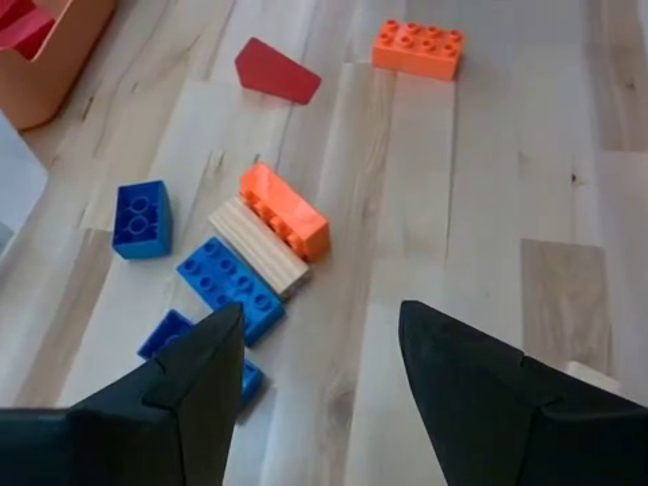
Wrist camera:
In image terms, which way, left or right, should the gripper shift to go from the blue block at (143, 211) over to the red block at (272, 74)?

right

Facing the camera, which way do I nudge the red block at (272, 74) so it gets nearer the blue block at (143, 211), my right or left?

right

